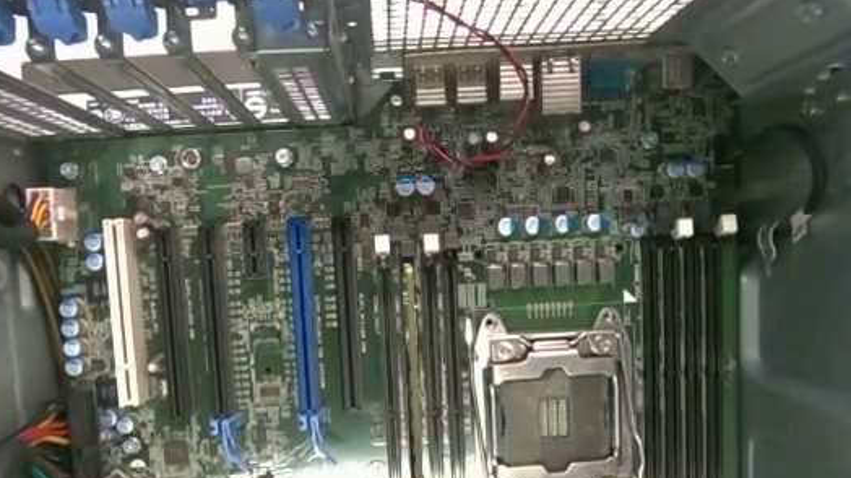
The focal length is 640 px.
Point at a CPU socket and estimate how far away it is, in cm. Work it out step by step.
Location: (556, 428)
Opposite edges: (476, 420), (633, 409)
Size in the image = √((633 − 476)² + (420 − 409)²) = 157 px
True size ≈ 7.6 cm
Depth = focal length × true size ÷ size in the image = 640 × 7.6 ÷ 157 = 31.0 cm
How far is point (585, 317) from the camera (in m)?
0.306
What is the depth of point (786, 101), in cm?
25.7
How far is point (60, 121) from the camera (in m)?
0.262
